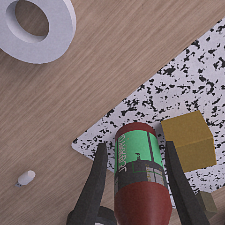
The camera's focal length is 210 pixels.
(1) What's the fingertip-to-target distance if the target is the bottle at x=139, y=177?
Solution: ~0.046 m
(2) how far left-right is the plug at x=25, y=178 relative to the hand
Solution: left by 0.149 m
(3) Please check if the fingers are aligned to the block at x=191, y=140 within 0.033 m.
Solution: no
(4) Lateral offset, tool tip to the roll of tape at x=23, y=41?
Solution: left by 0.091 m
